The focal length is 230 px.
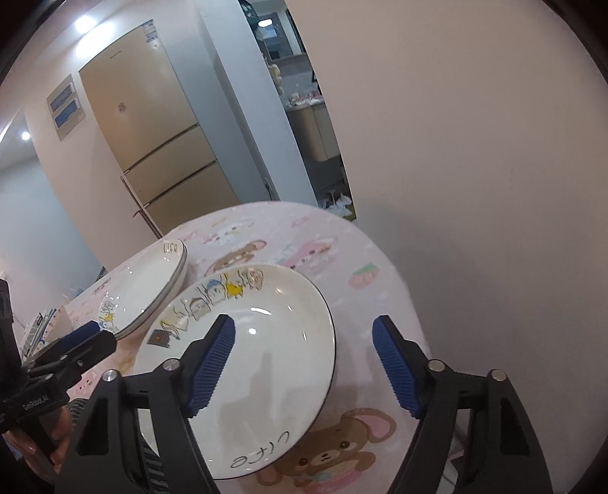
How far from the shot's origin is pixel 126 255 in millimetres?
1619

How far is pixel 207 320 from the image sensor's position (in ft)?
0.747

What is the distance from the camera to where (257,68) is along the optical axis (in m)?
1.020

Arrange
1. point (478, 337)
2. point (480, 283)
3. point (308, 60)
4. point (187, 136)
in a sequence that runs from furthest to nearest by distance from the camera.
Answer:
point (308, 60) → point (187, 136) → point (478, 337) → point (480, 283)

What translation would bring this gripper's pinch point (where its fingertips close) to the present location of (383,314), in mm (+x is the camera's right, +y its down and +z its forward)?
(64, 12, 51)

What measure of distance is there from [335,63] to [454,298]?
1.415ft

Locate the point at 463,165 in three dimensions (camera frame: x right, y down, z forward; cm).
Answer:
(17.4, -9.8, 19.6)

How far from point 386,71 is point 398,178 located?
0.170m

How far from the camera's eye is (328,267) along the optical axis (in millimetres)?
245

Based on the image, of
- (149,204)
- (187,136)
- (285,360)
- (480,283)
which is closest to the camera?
(285,360)

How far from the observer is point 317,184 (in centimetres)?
201.2

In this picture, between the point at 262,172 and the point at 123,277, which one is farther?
the point at 262,172

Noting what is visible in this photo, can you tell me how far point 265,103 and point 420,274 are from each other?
128.8cm

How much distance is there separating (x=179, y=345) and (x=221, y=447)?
12.3cm

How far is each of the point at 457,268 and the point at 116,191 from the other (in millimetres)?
2061

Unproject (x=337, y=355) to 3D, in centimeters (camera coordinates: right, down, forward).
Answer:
(2.6, 7.7, 16.7)

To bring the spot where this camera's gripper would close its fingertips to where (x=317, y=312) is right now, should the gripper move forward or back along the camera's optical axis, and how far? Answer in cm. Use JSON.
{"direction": "forward", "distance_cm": 3.8}

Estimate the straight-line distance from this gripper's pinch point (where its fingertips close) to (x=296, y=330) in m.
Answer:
0.060

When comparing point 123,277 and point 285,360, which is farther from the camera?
point 123,277

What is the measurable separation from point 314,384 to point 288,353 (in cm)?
3.7

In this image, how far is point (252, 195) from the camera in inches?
74.70

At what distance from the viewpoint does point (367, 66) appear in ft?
0.751

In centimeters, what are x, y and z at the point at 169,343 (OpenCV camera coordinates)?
(-14.5, 9.4, 21.0)

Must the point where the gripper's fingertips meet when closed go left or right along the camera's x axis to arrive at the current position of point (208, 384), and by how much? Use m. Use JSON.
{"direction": "left", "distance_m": 0.039}

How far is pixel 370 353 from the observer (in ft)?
0.521

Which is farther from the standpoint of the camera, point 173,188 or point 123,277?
point 173,188

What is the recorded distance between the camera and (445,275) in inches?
12.82
